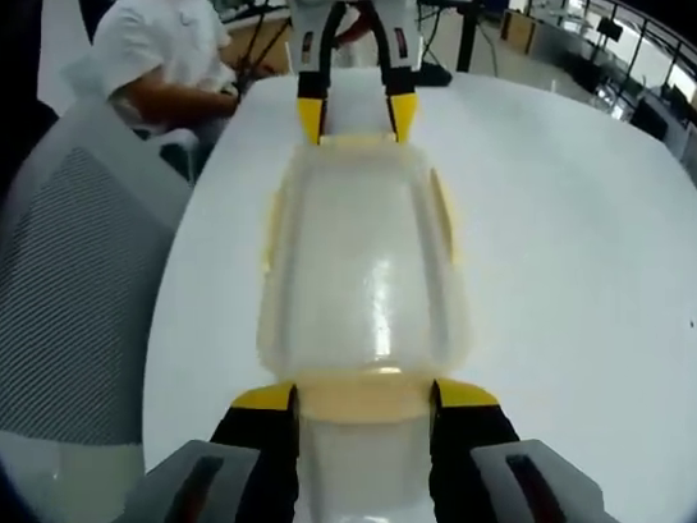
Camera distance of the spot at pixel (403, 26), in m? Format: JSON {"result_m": 0.14}
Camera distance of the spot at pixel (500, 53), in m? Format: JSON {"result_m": 2.40}
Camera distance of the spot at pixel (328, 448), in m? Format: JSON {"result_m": 0.13}
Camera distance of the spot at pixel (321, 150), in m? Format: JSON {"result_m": 0.21}
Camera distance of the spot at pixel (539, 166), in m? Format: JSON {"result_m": 0.23}
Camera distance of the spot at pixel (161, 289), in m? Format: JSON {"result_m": 0.19}
